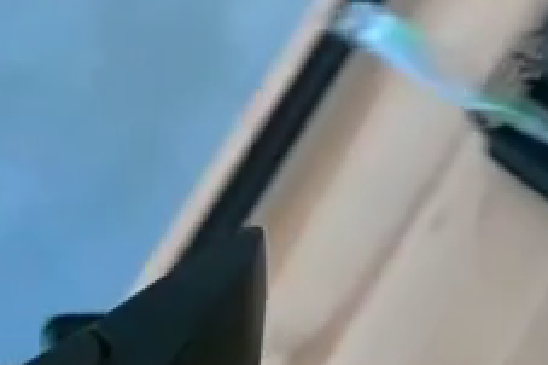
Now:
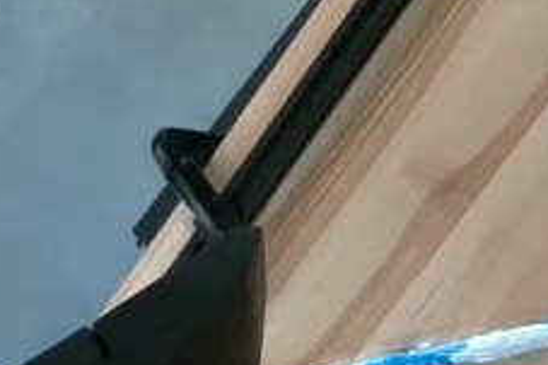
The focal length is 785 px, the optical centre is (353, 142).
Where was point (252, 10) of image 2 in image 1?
[188, 175]
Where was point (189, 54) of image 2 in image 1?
[129, 220]
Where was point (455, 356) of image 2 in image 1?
out of view
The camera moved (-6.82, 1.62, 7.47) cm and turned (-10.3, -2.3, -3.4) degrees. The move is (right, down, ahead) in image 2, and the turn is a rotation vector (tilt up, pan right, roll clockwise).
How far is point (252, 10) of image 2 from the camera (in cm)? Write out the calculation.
In image 1: (188, 175)
Lens distortion: small
With the camera's turn undone = (188, 175) rotated by (10.3, 2.3, 3.4) degrees = (222, 25)
Shift in x = 222 - 252 = -30 px
Pixels from centre = 222 - 353 = -131 px
Depth = (focal length * move right - pixels from centre * move ahead) / shift = (785 * (-6.82) - (-131) * 7.47) / (-30) = (-5353.7 - (-978.57)) / (-30) = -4375.13 / (-30) = 145.8 cm
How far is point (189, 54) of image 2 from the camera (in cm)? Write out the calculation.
In image 1: (129, 220)
Lens distortion: small
With the camera's turn undone = (129, 220) rotated by (10.3, 2.3, 3.4) degrees = (163, 66)
Shift in x = 163 - 189 = -26 px
Pixels from centre = 163 - 353 = -190 px
Depth = (focal length * move right - pixels from centre * move ahead) / shift = (785 * (-6.82) - (-190) * 7.47) / (-26) = (-5353.7 - (-1419.3)) / (-26) = -3934.4 / (-26) = 151.3 cm
